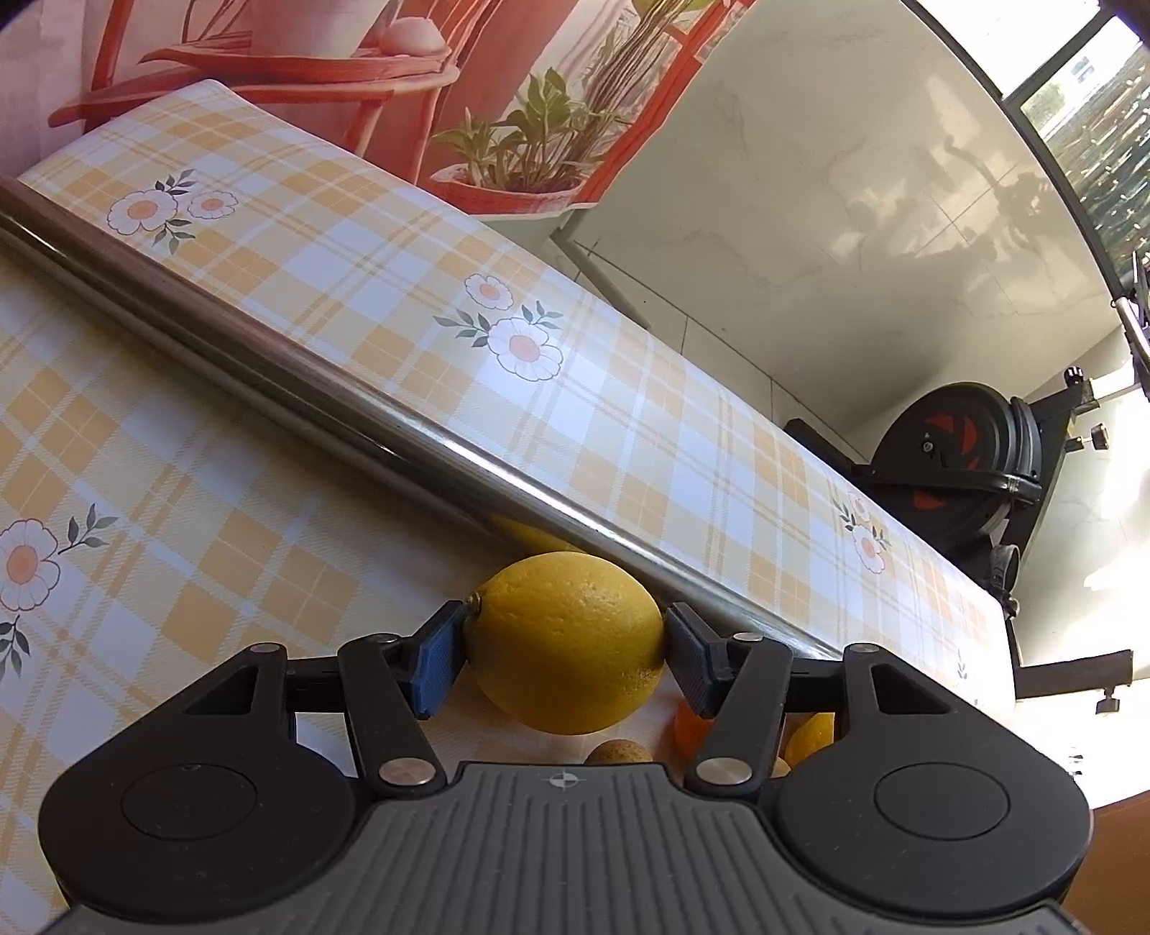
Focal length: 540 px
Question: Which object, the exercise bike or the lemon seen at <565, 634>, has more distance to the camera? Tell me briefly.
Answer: That would be the exercise bike.

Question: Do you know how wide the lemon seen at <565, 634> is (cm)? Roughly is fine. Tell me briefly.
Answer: The lemon seen at <565, 634>: about 5 cm.

